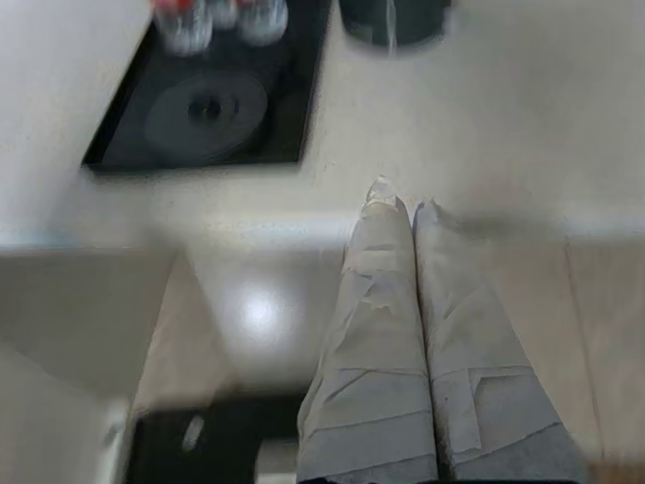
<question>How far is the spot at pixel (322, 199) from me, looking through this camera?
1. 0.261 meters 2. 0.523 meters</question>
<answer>2. 0.523 meters</answer>
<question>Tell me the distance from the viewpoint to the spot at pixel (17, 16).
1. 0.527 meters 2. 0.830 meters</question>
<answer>2. 0.830 meters</answer>
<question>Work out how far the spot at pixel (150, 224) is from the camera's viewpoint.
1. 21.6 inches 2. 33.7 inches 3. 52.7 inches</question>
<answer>1. 21.6 inches</answer>
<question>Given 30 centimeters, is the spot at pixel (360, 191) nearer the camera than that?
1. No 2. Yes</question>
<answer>1. No</answer>
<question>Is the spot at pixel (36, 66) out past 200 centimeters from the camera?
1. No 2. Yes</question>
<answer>1. No</answer>
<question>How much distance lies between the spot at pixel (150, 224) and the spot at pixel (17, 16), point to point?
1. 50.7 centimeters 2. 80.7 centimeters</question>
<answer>1. 50.7 centimeters</answer>
